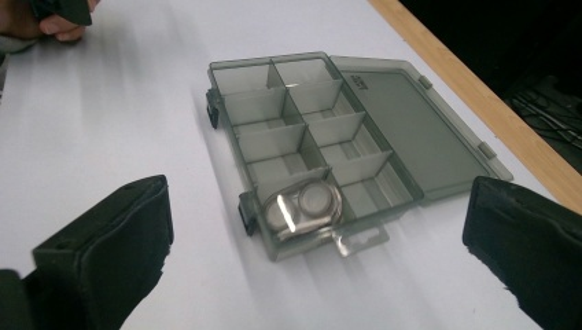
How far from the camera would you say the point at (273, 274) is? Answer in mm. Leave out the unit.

227

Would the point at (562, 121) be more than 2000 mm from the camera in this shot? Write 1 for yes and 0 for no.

0

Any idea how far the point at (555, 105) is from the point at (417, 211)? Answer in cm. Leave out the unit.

159.8

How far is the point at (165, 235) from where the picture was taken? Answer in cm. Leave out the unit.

8.3

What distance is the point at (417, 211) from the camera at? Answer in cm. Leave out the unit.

28.1

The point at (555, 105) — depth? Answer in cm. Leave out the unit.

138.1

